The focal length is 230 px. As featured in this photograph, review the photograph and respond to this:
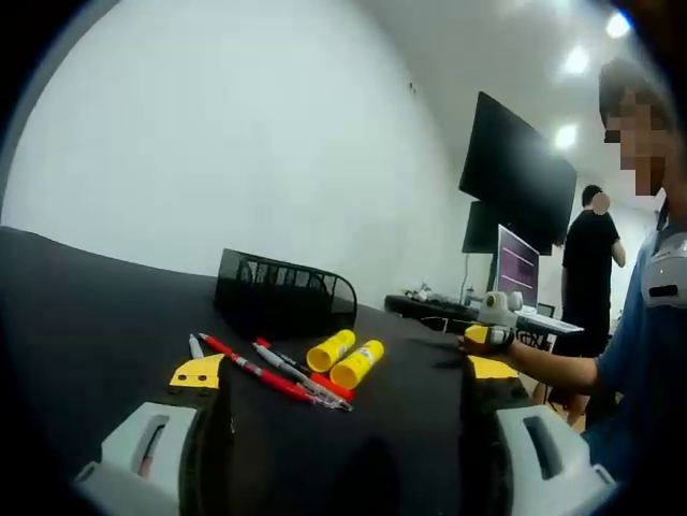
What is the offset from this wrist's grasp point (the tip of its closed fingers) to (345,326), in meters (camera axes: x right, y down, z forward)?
(-0.003, 0.071, 0.269)

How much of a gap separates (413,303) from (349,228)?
2.183 ft

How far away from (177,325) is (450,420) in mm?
308

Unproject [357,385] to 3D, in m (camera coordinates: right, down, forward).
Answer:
(0.010, 0.131, 0.208)

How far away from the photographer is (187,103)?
0.383 metres

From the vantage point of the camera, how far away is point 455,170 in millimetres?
2063

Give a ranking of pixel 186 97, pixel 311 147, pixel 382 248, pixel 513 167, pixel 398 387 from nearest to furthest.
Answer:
1. pixel 398 387
2. pixel 186 97
3. pixel 513 167
4. pixel 311 147
5. pixel 382 248

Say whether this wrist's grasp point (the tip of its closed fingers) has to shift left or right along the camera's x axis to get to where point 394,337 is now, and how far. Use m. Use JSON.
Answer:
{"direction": "right", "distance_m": 0.096}

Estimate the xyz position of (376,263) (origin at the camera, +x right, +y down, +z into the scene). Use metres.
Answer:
(0.149, 0.031, 1.211)

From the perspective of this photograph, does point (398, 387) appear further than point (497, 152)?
No

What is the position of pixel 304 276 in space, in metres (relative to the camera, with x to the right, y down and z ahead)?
(-0.077, 0.033, 0.392)

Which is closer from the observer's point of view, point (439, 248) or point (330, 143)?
point (330, 143)

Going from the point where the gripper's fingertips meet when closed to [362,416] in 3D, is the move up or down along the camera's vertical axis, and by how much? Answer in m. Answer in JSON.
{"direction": "down", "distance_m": 0.078}

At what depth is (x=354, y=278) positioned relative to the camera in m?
1.096

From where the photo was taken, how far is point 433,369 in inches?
11.27

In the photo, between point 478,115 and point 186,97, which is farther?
point 478,115

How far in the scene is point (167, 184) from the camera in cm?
41.3

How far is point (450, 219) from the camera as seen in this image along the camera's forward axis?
2038mm

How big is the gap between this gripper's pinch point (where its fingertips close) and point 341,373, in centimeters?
9.7

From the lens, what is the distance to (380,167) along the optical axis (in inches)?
44.10

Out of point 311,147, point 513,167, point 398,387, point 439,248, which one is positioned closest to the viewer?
point 398,387

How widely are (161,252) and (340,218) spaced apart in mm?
701

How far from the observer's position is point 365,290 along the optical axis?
1185 mm

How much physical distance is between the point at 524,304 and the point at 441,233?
136.8cm

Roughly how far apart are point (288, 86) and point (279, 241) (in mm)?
569

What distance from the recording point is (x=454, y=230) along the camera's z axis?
217.7cm

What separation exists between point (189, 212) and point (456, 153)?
8.029 feet
